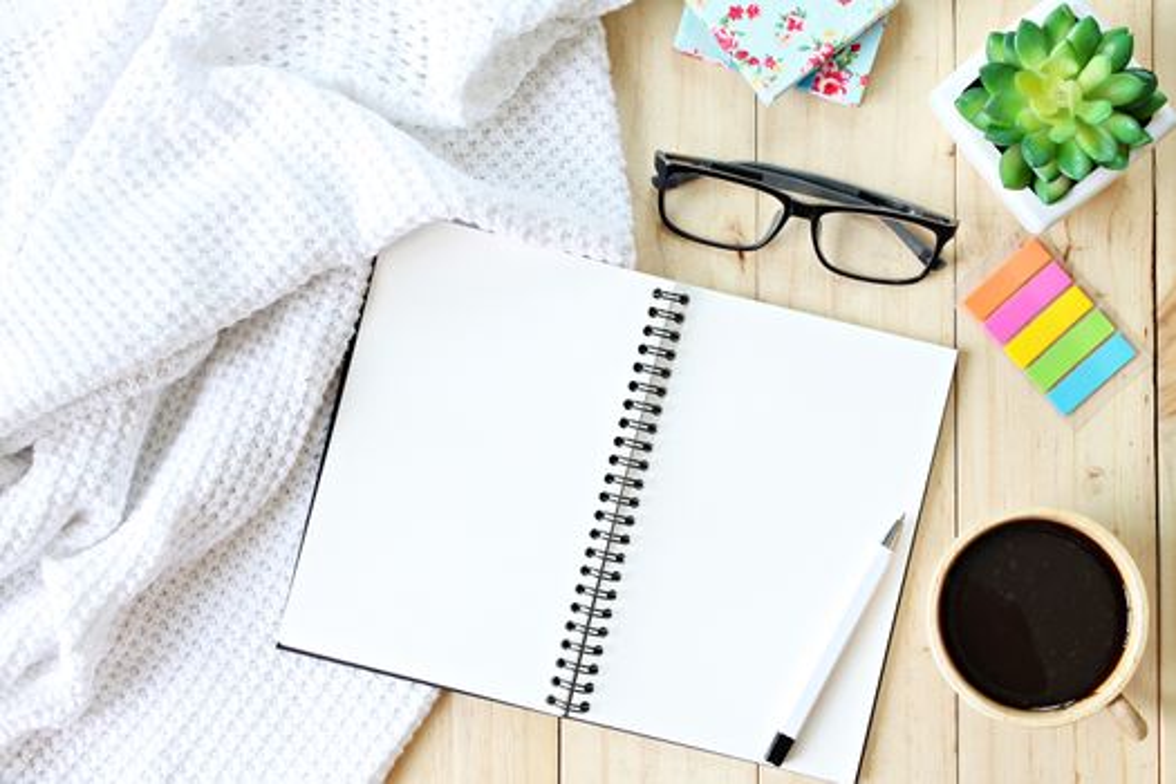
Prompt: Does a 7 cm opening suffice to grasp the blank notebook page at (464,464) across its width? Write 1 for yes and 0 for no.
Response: 0

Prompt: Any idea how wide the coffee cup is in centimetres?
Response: 9.6 cm

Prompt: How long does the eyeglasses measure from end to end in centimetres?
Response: 13.6 cm

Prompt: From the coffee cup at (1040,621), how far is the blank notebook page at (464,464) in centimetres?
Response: 26.5 cm

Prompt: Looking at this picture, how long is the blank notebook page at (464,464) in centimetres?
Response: 20.0 cm

